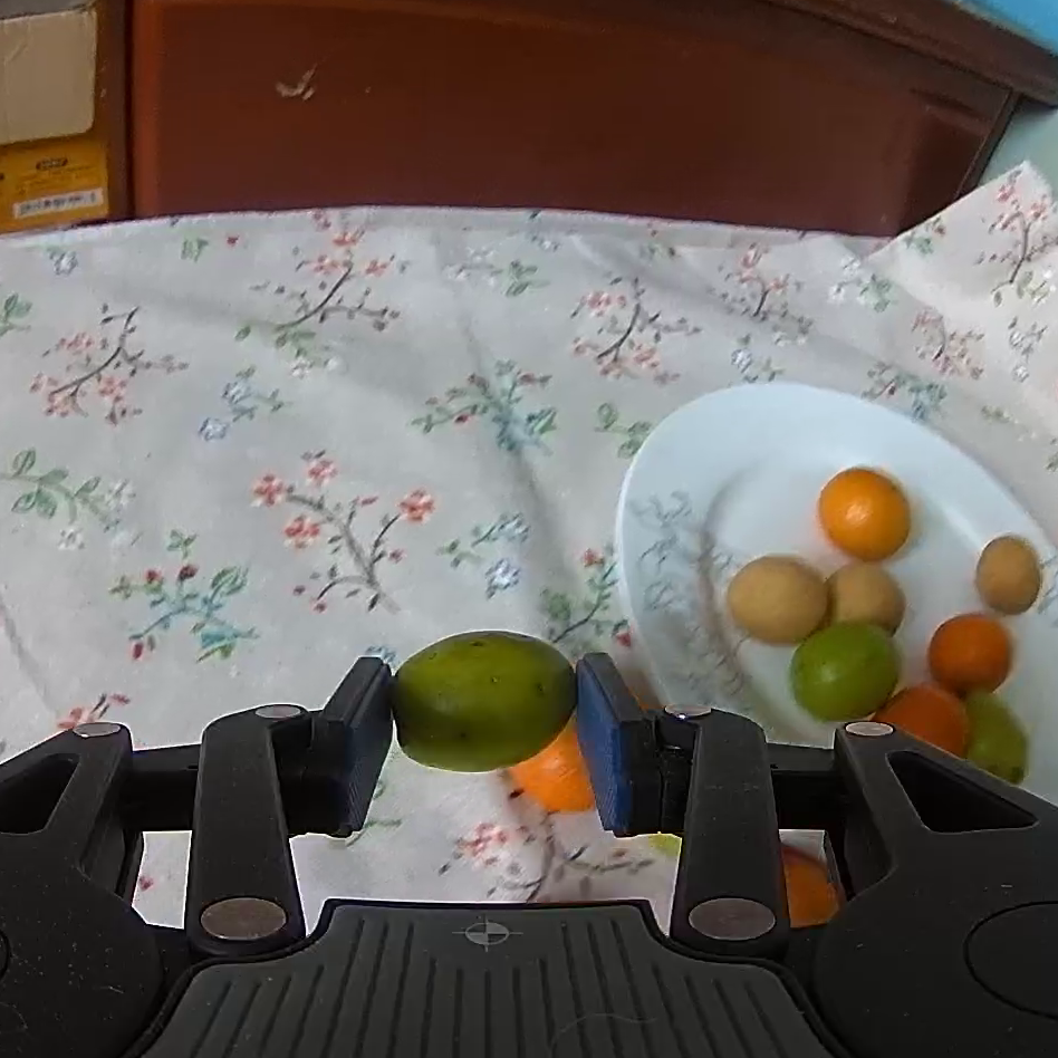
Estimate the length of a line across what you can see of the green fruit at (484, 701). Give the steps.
Physical size ~ 2.6 cm
Opposite edges: (480, 632), (489, 770)
Apparent size = sqrt((489 - 480)**2 + (770 - 632)**2) = 138 px
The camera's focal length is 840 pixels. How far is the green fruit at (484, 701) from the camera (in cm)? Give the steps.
Distance = focal length * physical size / apparent size = 840 * 2.6 / 138 = 15.8 cm
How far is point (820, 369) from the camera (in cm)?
34.2
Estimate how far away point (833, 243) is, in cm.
40.6
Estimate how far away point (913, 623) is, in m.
0.26
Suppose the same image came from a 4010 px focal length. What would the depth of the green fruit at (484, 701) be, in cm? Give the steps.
Distance = focal length * physical size / apparent size = 4010 * 2.6 / 138 = 75.6 cm
